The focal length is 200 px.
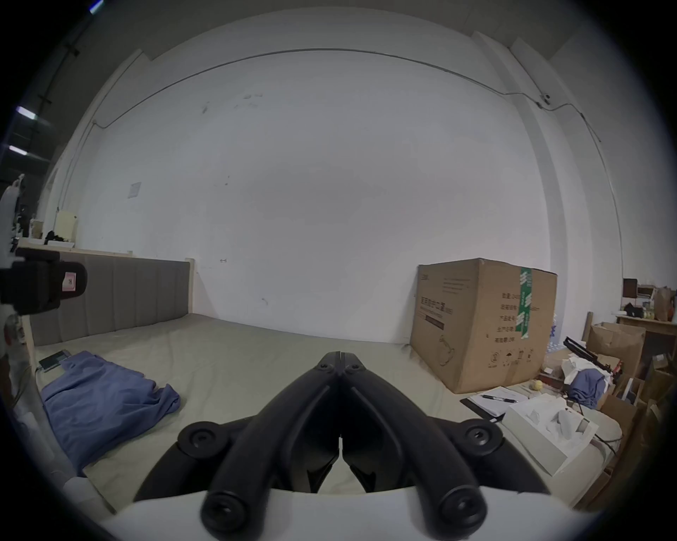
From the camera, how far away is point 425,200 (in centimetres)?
119.4

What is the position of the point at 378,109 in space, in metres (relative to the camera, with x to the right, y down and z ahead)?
(0.312, -1.262, 1.216)

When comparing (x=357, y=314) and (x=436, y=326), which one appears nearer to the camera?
(x=436, y=326)

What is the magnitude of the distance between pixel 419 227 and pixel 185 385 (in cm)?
138.9

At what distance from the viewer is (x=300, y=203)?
3.979 ft

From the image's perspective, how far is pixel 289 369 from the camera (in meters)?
0.690

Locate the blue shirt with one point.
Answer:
(99, 399)

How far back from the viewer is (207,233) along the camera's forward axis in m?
1.218

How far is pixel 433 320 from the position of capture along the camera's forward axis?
88.2 cm

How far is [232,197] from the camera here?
122.1 centimetres

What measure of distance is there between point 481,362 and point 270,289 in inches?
45.71

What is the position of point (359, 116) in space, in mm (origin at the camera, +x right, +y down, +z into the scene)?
(164, -1167, 1218)

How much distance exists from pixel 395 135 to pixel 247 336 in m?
1.629

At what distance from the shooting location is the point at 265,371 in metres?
0.643

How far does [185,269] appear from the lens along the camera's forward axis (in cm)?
111.0

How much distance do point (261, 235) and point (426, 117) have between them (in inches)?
61.83

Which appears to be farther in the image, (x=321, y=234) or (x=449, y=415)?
(x=321, y=234)

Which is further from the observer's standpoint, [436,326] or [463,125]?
[463,125]
